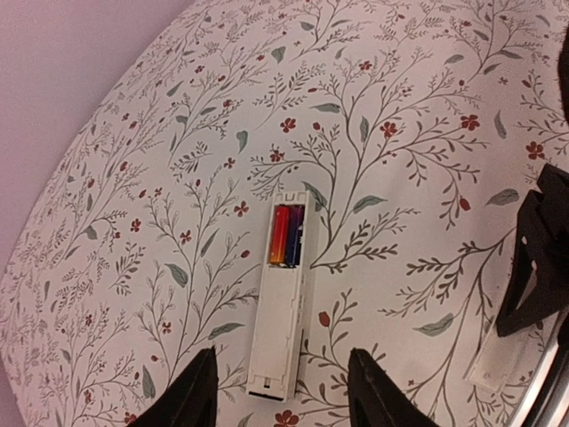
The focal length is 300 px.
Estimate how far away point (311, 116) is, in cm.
27.9
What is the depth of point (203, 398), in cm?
7.5
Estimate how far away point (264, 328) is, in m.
0.19
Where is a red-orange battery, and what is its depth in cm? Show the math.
Position in the image: (283, 213)
Edge pixels: (276, 263), (283, 205)
Size in the image = sqrt((283 - 276)**2 + (263 - 205)**2) = 58 px
Actual size ~ 4.3 cm
Depth = focal length * actual size / size in the image = 300 * 4.3 / 58 = 22.2 cm
